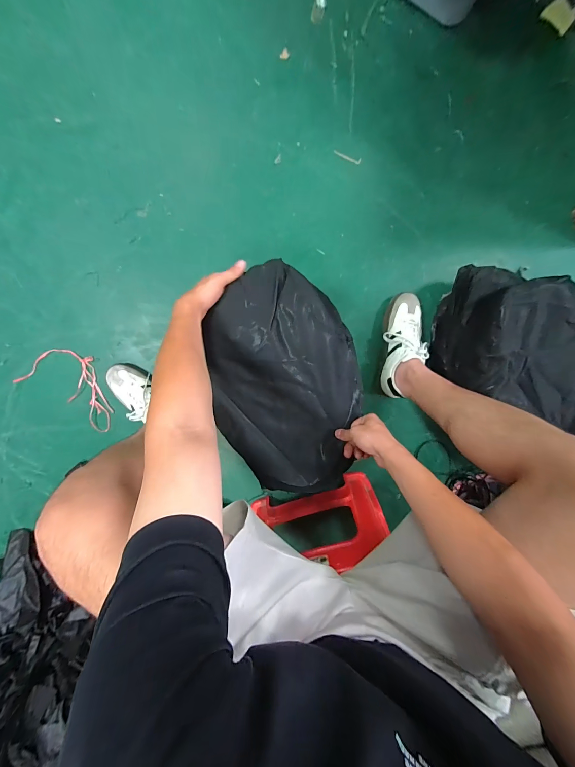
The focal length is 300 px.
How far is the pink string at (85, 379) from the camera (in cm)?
81.3
